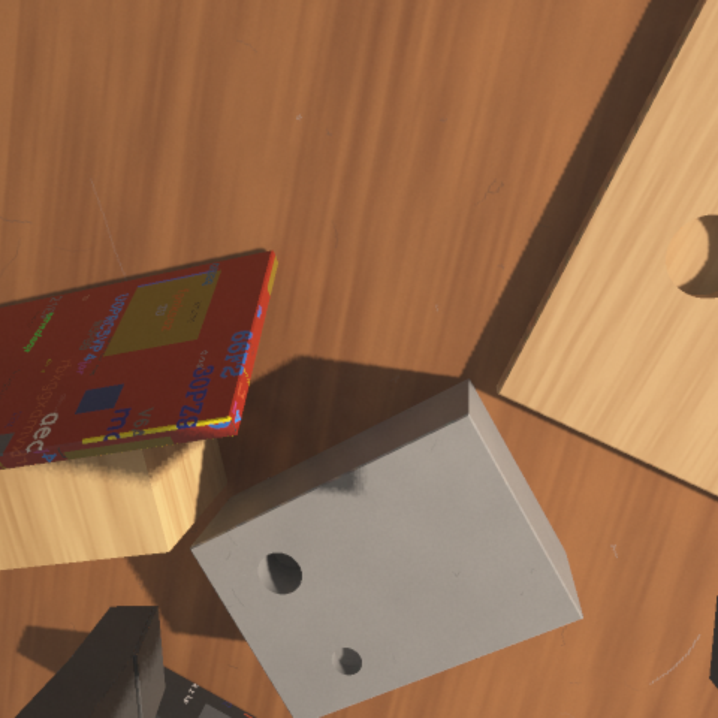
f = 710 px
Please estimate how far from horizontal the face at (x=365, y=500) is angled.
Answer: 0°
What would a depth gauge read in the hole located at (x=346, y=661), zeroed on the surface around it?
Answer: 4mm
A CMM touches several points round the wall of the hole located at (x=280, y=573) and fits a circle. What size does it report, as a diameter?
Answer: 13mm
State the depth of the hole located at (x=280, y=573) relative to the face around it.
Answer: 16mm
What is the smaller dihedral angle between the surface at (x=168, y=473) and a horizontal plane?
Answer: 90°
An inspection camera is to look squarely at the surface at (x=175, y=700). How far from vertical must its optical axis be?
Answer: 90°
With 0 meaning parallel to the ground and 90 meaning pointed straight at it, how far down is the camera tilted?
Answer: 75°
